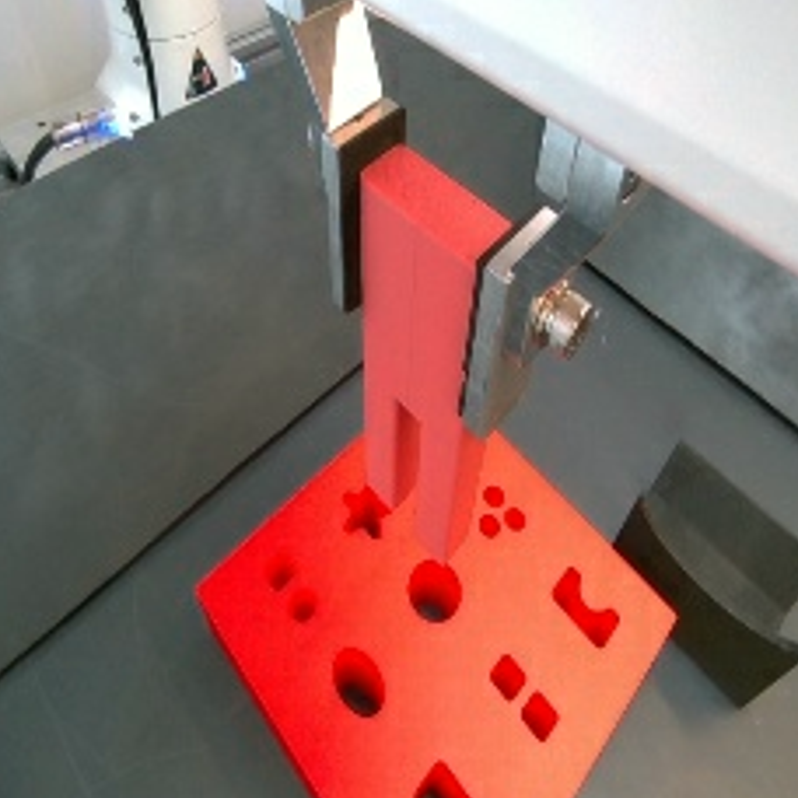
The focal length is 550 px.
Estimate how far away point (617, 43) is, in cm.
7.0
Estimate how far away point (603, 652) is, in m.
0.350
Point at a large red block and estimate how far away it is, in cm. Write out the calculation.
Pixel: (442, 722)
Edges: (309, 782), (584, 522)
Apparent span = √((584 - 309)² + (782 - 522)²) = 378 px
Physical span ≈ 22.7 cm
Distance from the camera = focal length × physical span / apparent span = 550 × 22.7 / 378 = 33.0 cm
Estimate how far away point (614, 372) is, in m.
0.537
